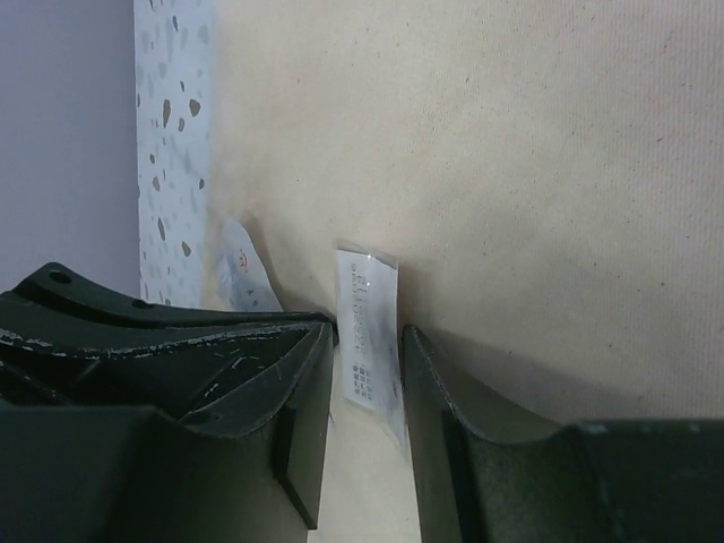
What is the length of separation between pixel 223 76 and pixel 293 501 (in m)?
0.22

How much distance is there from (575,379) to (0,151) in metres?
0.51

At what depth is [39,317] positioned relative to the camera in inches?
6.13

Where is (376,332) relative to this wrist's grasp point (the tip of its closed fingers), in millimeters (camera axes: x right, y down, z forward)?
(3, 2, 16)

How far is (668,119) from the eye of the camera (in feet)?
0.28

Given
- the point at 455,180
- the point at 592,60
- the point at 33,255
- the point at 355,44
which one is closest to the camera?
the point at 592,60

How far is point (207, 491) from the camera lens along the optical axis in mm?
46

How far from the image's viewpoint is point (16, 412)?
3.4cm

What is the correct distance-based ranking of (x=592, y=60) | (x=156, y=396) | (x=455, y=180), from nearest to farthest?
1. (x=592, y=60)
2. (x=455, y=180)
3. (x=156, y=396)

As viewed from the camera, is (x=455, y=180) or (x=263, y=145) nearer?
(x=455, y=180)

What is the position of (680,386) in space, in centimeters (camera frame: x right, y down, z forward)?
(6.4, 2.2, 9.1)

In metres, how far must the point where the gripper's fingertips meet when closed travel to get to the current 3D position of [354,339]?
0.03

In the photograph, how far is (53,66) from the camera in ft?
1.29

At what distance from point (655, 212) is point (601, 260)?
15mm

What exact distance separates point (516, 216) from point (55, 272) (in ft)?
0.59

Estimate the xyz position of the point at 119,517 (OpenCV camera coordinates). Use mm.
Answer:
(-18, 17, 31)

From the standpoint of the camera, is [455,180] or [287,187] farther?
[287,187]

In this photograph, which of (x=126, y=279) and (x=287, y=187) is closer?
(x=287, y=187)

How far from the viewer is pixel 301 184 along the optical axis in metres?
0.19

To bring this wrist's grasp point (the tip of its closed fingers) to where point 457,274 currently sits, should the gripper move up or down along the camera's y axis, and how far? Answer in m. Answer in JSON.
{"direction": "up", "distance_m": 0.019}

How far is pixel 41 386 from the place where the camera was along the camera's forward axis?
0.15 metres

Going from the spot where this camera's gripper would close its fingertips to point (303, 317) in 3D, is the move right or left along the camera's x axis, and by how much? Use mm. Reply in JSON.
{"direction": "left", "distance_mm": 27}

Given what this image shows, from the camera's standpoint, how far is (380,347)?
16.4cm

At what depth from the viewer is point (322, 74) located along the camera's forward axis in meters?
0.17

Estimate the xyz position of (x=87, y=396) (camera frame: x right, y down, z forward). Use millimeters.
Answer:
(-103, 43, 160)

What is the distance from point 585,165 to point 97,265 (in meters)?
0.56
